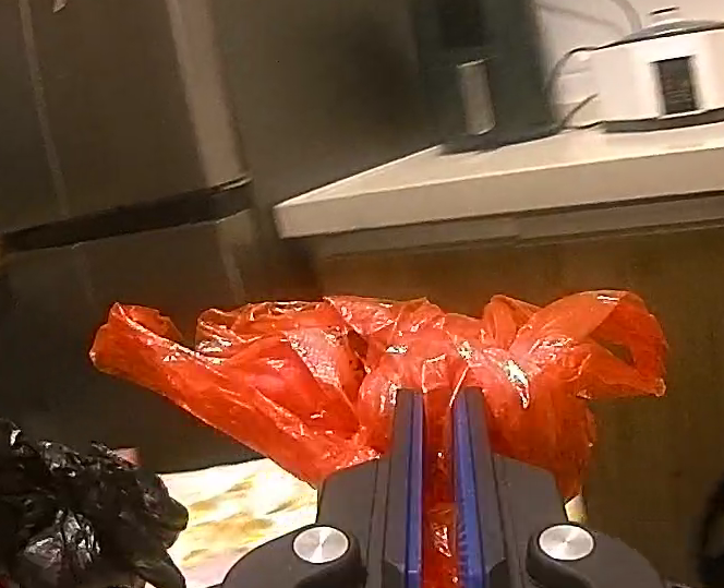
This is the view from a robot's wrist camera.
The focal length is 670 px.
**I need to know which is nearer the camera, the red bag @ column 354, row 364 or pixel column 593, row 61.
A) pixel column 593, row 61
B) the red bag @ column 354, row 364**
B

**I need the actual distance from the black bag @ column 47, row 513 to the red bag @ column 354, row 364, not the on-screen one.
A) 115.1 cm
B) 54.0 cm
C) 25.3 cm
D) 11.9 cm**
D

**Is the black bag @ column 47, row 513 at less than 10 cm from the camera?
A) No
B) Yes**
A

